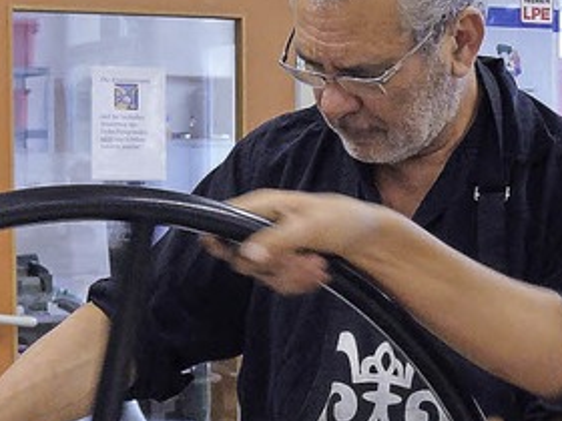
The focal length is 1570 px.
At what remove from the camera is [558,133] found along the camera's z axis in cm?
159

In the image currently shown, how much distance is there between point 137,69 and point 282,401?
2.29m

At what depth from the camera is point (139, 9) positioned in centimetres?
374

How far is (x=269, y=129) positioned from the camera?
171cm

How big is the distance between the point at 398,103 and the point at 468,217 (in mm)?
143

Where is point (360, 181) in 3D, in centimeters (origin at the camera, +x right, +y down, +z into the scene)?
(8, -3, 162)

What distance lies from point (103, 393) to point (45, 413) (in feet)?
1.89

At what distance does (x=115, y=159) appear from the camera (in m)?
3.76

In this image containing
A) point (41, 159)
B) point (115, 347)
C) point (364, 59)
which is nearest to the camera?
point (115, 347)

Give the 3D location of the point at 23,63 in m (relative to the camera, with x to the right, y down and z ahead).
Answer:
(-0.59, -0.34, 3.65)

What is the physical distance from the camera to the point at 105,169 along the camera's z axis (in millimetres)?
3754

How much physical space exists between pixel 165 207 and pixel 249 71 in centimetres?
288

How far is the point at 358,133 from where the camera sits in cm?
154

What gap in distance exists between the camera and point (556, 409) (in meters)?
1.45

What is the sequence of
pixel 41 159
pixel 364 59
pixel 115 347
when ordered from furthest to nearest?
pixel 41 159 → pixel 364 59 → pixel 115 347

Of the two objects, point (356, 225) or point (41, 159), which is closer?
point (356, 225)

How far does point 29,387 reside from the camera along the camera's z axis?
1.52 meters

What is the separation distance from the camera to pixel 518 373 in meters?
1.24

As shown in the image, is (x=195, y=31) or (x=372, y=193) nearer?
(x=372, y=193)

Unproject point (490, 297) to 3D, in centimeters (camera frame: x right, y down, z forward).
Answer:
(17, 7, 123)

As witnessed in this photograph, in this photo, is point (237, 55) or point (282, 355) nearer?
point (282, 355)

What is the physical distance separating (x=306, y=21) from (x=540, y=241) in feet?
1.04

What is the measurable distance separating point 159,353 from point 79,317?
0.33 feet
